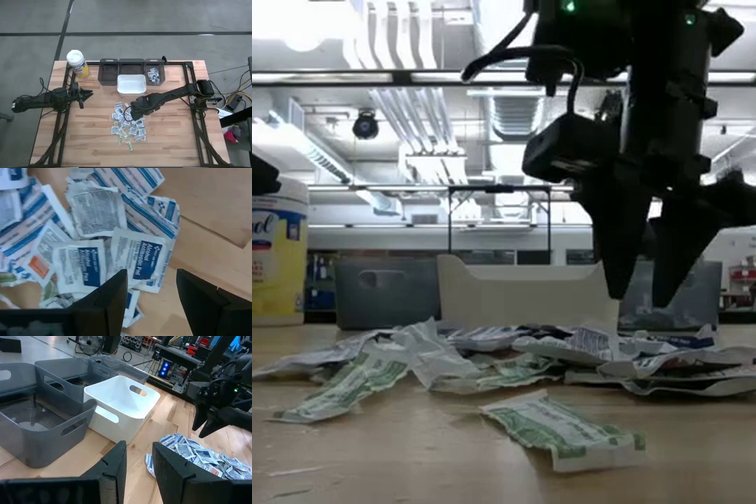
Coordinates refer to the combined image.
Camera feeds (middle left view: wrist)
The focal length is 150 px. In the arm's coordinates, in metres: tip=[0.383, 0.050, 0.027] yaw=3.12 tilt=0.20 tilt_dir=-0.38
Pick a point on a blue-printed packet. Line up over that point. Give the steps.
Blue-printed packet: pixel (141, 261)
Spot straight below the gripper: (160, 263)
Gap right in the picture ≈ -0.017 m
Gap up in the picture ≈ 0.001 m
Picture right, in the arm's axes = (cos(yaw), sin(yaw)) = (cos(3.12), sin(3.12)) = (-1.000, 0.022)
Picture up, in the arm's axes = (-sin(yaw), cos(yaw)) = (-0.022, -1.000)
Move = gap right · picture right + gap up · picture up = -0.017 · (-1.000, 0.022) + 0.001 · (-0.022, -1.000) = (0.017, -0.001) m
New position = tip + move = (0.383, 0.050) + (0.017, -0.001) = (0.400, 0.049) m
Distance to move = √(0.017² + (-0.001)²) = 0.017 m
Lined up already (within 0.02 m)? 0.017 < 0.02, so yes
